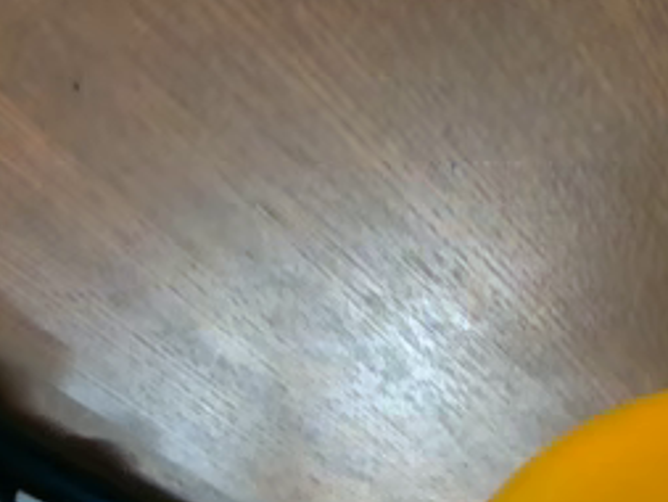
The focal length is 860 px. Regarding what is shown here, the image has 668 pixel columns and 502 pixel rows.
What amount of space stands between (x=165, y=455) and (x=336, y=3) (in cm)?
16.8

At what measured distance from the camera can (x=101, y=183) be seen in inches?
9.04

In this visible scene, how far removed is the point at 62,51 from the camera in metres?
0.21

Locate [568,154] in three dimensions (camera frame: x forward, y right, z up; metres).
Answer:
(0.216, 0.061, 0.025)

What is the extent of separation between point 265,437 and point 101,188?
0.334 feet

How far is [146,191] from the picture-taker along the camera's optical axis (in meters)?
0.23

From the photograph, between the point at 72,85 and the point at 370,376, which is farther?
the point at 370,376

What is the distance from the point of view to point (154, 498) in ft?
1.01

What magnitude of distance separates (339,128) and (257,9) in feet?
0.11

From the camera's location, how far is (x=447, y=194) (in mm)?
226

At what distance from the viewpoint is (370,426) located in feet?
0.93

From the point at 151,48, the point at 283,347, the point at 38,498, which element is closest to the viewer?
the point at 151,48

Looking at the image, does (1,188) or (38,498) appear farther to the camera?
(38,498)

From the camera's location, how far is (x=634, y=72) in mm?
201

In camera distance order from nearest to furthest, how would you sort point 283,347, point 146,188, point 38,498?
point 146,188, point 283,347, point 38,498

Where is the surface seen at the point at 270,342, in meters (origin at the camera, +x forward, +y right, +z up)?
(0.261, -0.018, -0.027)

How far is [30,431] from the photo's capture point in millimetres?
290

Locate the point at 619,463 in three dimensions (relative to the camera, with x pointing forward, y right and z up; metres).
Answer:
(0.079, 0.028, -0.021)

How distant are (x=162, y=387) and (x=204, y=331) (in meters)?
0.03

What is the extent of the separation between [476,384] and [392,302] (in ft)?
0.14

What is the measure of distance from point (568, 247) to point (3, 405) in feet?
0.59

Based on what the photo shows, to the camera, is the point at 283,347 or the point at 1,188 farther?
the point at 283,347

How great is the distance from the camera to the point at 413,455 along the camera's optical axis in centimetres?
29.0
